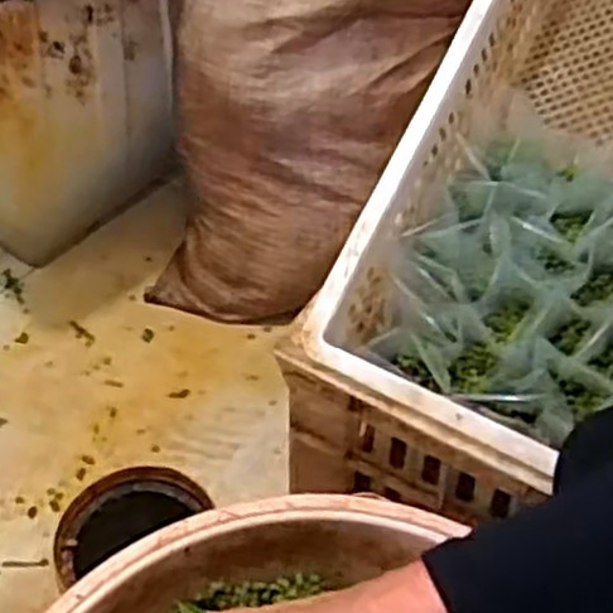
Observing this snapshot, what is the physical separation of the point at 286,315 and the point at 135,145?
1.024 feet

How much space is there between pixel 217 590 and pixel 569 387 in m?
0.31

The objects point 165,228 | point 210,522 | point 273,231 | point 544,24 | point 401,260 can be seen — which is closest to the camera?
point 210,522

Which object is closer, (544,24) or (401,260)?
(401,260)

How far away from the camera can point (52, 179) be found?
1.08 metres

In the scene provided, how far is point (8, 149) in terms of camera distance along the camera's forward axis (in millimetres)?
1000

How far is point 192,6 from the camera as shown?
3.039 feet

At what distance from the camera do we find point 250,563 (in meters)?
0.57

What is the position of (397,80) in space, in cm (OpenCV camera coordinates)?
(9.7, -24.1, 93.9)

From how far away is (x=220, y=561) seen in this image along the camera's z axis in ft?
1.84

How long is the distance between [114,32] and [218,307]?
360 mm

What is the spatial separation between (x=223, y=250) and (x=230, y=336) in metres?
0.10

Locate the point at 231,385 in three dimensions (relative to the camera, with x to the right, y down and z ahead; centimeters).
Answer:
(-8.9, 8.8, 105.4)

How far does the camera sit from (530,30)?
88.2cm

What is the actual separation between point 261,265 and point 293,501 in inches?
20.91

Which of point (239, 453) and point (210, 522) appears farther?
point (239, 453)

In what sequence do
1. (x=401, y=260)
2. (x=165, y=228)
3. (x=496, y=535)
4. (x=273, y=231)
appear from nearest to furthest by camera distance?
1. (x=496, y=535)
2. (x=401, y=260)
3. (x=273, y=231)
4. (x=165, y=228)

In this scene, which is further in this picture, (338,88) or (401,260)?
(338,88)

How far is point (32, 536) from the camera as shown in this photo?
0.91 m

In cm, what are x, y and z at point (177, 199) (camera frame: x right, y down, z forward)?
(-19.3, -15.9, 131.4)

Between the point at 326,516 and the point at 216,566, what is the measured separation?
0.07m

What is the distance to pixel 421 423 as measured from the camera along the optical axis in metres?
0.65

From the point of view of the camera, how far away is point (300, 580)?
582 mm
